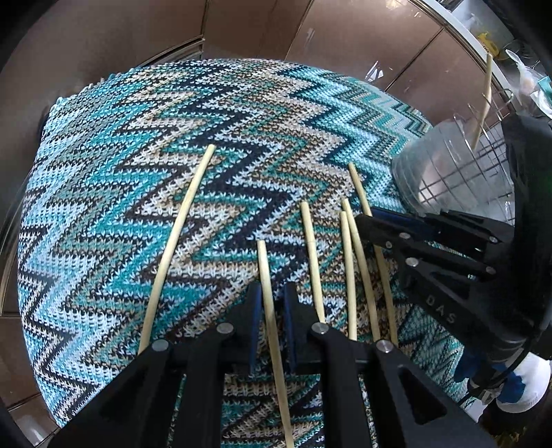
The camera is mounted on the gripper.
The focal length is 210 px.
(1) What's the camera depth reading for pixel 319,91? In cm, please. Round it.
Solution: Roughly 19 cm
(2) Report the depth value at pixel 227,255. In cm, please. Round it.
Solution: Roughly 12 cm
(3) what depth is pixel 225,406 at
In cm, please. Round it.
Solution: Roughly 9 cm
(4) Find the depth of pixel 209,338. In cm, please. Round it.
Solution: Roughly 7 cm
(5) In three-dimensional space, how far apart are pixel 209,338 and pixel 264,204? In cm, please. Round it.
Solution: Roughly 9 cm
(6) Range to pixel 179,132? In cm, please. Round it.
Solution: Roughly 13 cm
